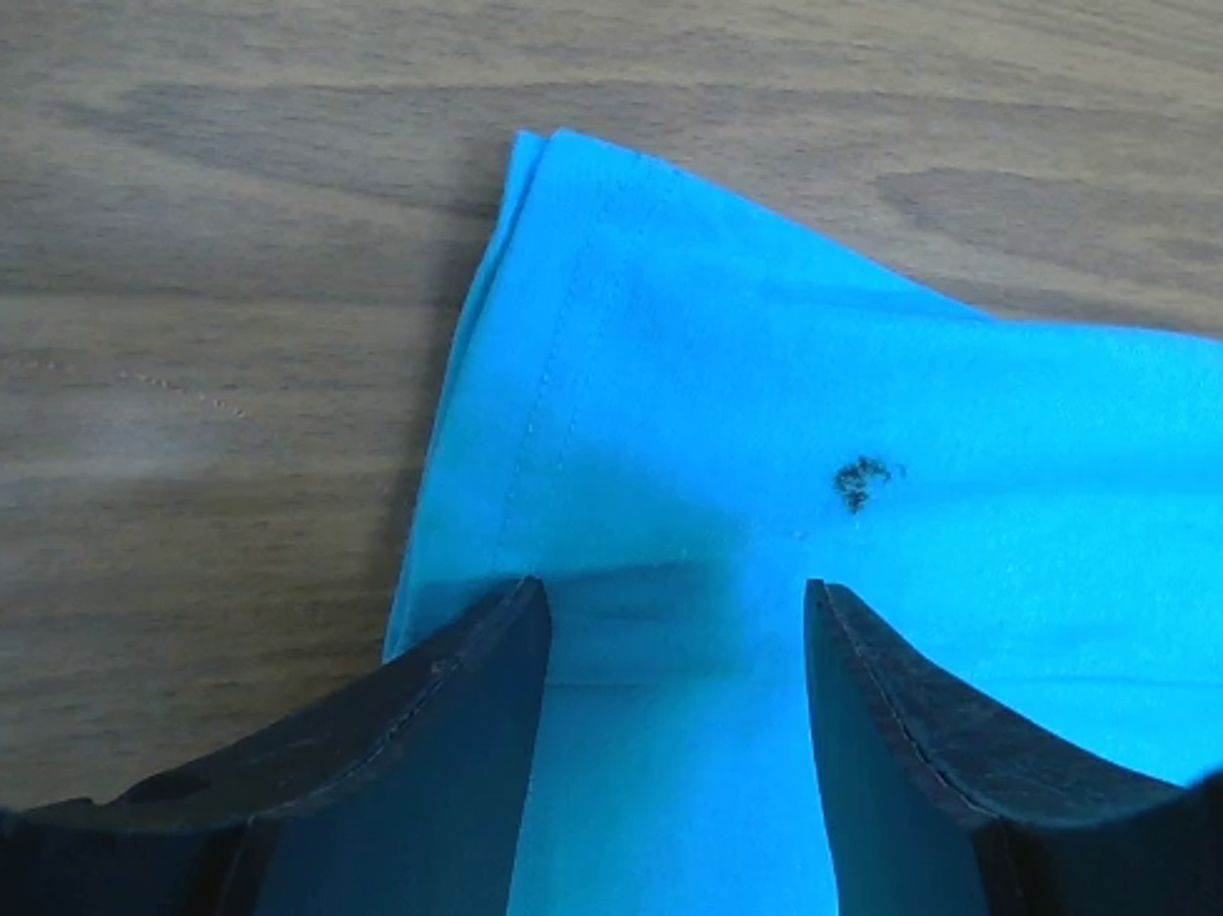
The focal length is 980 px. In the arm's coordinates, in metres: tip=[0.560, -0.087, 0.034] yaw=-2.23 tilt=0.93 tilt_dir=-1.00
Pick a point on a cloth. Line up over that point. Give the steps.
Cloth: pixel (1194, 552)
Going straight down, the gripper lands at: (649, 591)
Error right in the picture ≈ 0.120 m
Error up in the picture ≈ 0.000 m
Picture right, in the arm's axes = (cos(yaw), sin(yaw)) = (cos(-2.23), sin(-2.23)) = (-0.612, -0.790)
Picture up, in the arm's axes = (-sin(yaw), cos(yaw)) = (0.790, -0.612)
Move = error right * picture right + error up * picture up = 0.120 * (-0.612, -0.790) + 0.000 * (0.790, -0.612) = (-0.073, -0.095) m
Target = tip + move = (0.560, -0.087) + (-0.073, -0.095) = (0.487, -0.182) m
Distance to move = sqrt((-0.073)^2 + (-0.095)^2) = 0.120 m
Lined up to begin with (within 0.02 m)? 0.120 >= 0.02, so no
